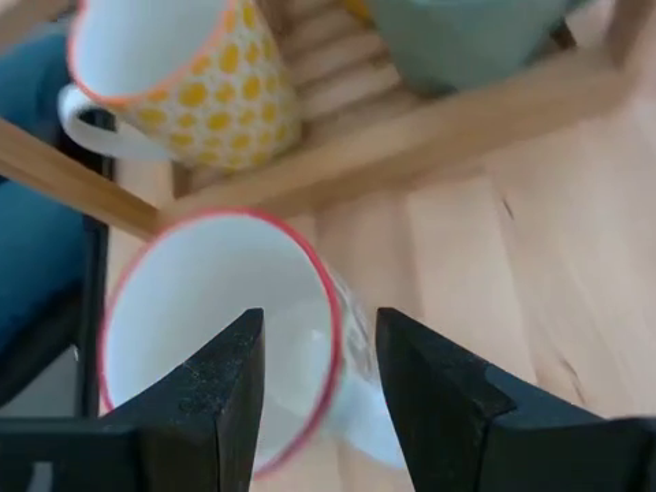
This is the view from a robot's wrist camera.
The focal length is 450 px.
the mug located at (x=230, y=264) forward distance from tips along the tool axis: 5.5 cm
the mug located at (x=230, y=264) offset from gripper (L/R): left: 3.1 cm
